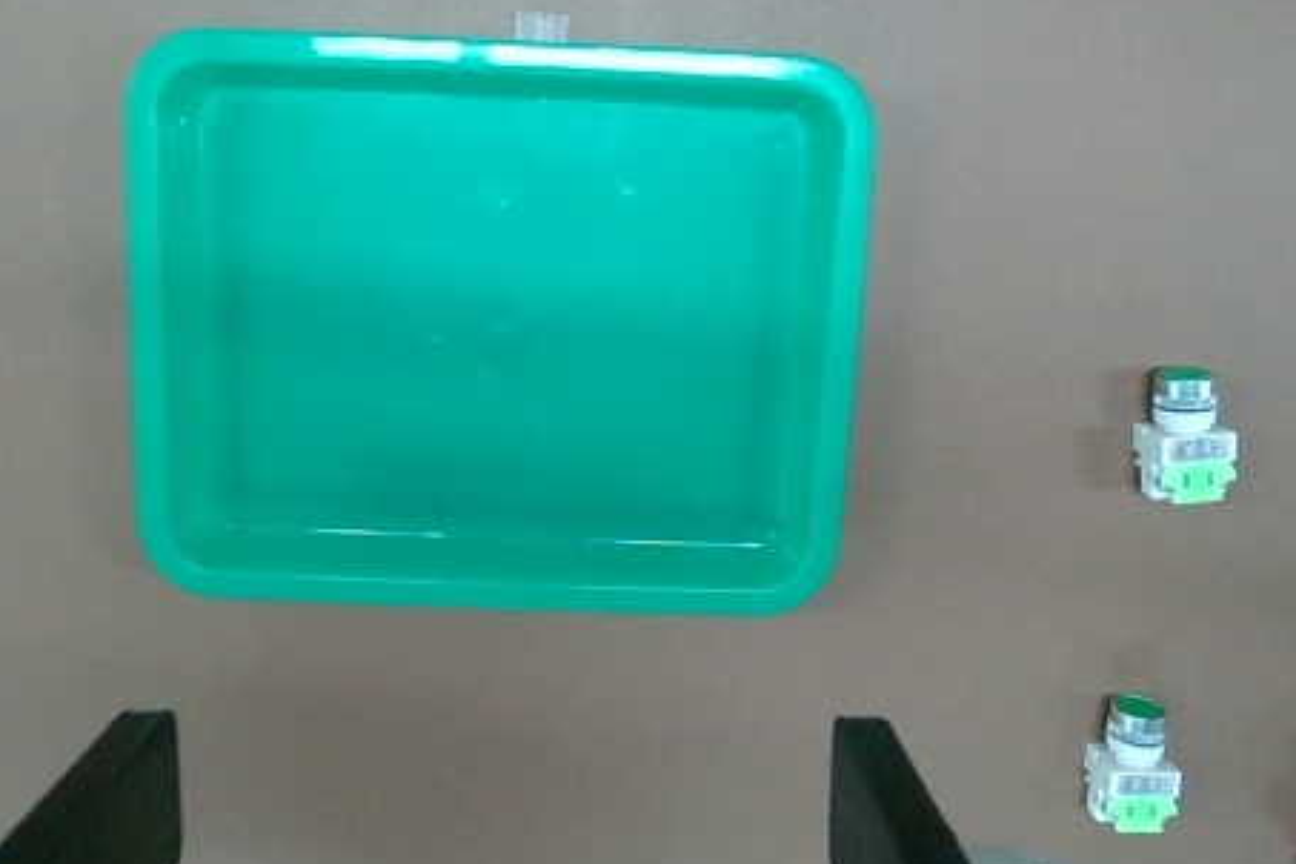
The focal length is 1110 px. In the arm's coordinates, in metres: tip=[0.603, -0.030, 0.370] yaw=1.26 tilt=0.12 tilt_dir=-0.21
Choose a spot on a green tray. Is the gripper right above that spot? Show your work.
Green tray: at (496, 316)
Where the gripper would land: (546, 291)
Offset right in the picture: about -0.024 m
Offset up in the picture: about -0.012 m
Picture right, in the arm's axes = (cos(yaw), sin(yaw)) = (cos(1.26), sin(1.26)) = (0.306, 0.952)
Picture up, in the arm's axes = (-sin(yaw), cos(yaw)) = (-0.952, 0.306)
Move = offset right * picture right + offset up * picture up = -0.024 * (0.306, 0.952) + (-0.012) * (-0.952, 0.306) = (0.004, -0.027) m
New position = tip + move = (0.603, -0.030) + (0.004, -0.027) = (0.607, -0.057) m
Length of the move = sqrt(0.004^2 + (-0.027)^2) = 0.027 m
Lined up (within 0.02 m)? 0.027 >= 0.02, so no
